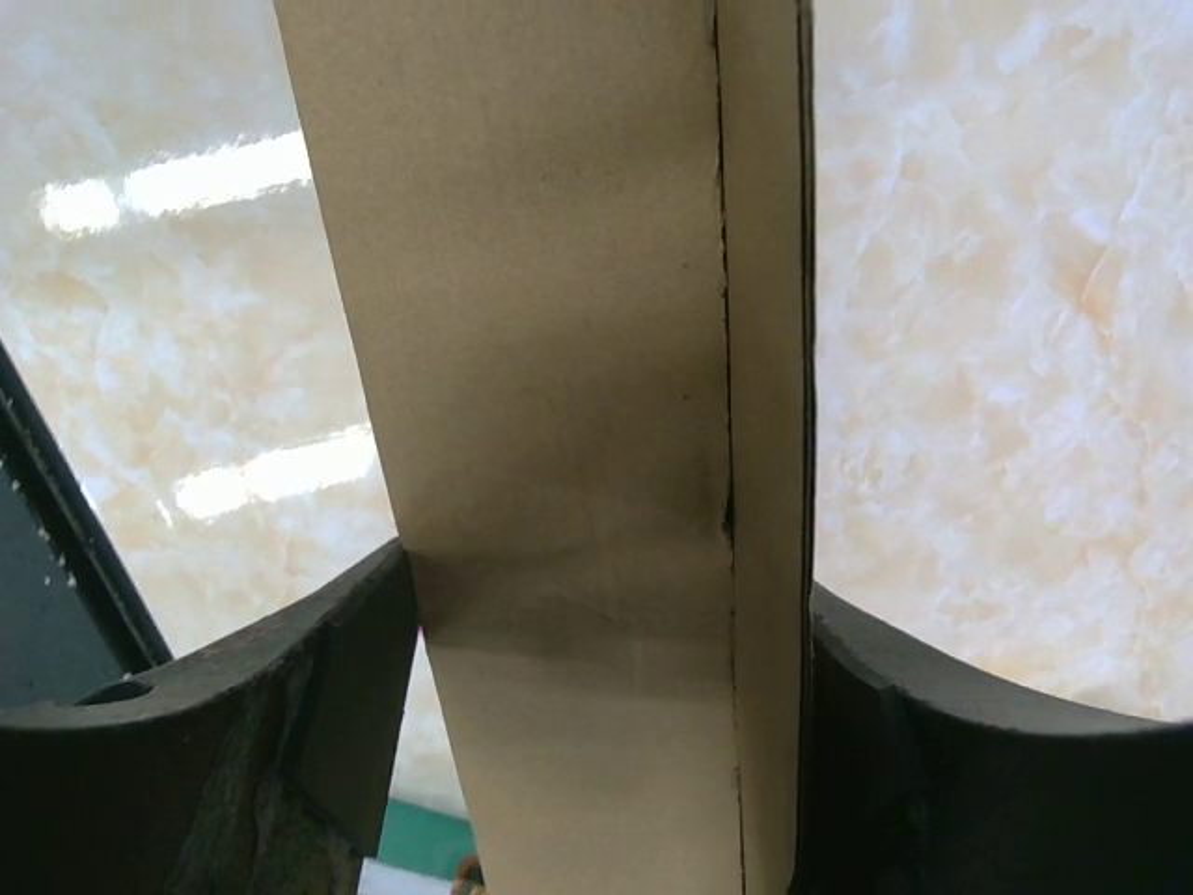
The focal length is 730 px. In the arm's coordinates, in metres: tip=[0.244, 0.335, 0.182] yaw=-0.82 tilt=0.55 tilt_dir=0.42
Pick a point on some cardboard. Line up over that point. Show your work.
Cardboard: pixel (606, 526)
Going straight down, the gripper lands at: (578, 552)
Offset right in the picture: about 0.001 m
Offset up in the picture: about 0.016 m
Picture right, in the arm's axes = (cos(yaw), sin(yaw)) = (cos(-0.82), sin(-0.82)) = (0.682, -0.731)
Picture up, in the arm's axes = (-sin(yaw), cos(yaw)) = (0.731, 0.682)
Move = offset right * picture right + offset up * picture up = 0.001 * (0.682, -0.731) + 0.016 * (0.731, 0.682) = (0.012, 0.010) m
Target = tip + move = (0.244, 0.335) + (0.012, 0.010) = (0.256, 0.345) m
Distance to move = sqrt(0.012^2 + 0.010^2) = 0.016 m
Lined up before moving (within 0.02 m)? 0.016 < 0.02, so yes
